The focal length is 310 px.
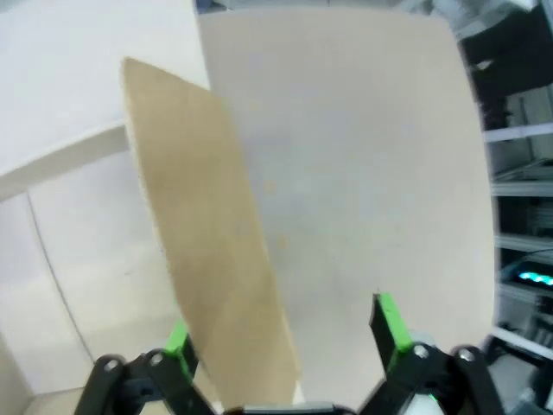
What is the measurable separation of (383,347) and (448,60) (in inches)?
18.67

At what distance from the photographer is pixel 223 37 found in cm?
31.5

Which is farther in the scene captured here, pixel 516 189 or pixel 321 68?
pixel 516 189

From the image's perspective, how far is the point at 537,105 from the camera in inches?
53.59

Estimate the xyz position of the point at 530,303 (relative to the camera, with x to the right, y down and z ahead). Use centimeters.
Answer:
(119.0, 41.9, 108.3)

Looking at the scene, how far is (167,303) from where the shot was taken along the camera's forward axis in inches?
12.38

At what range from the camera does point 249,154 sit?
331mm

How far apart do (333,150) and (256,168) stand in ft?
0.308

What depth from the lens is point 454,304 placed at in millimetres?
427

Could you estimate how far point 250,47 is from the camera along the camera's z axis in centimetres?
32.4

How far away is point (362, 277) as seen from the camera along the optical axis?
375mm

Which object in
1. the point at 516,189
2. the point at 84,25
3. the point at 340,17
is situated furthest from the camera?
the point at 516,189

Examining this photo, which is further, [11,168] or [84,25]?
[84,25]

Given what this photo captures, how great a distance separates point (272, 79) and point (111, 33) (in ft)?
0.655

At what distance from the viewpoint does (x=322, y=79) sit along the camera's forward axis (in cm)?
34.8

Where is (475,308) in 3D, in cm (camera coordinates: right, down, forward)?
(33.9, 16.1, 44.3)

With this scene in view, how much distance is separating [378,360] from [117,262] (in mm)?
362

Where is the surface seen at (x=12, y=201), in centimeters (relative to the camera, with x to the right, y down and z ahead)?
(-29.8, -1.5, 26.1)

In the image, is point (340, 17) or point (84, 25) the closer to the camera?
point (84, 25)

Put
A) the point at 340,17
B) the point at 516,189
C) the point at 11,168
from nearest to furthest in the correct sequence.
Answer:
1. the point at 11,168
2. the point at 340,17
3. the point at 516,189

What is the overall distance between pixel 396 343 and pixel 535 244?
1.470 m

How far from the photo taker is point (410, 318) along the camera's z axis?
40.3 cm

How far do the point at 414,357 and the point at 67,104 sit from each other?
0.371m
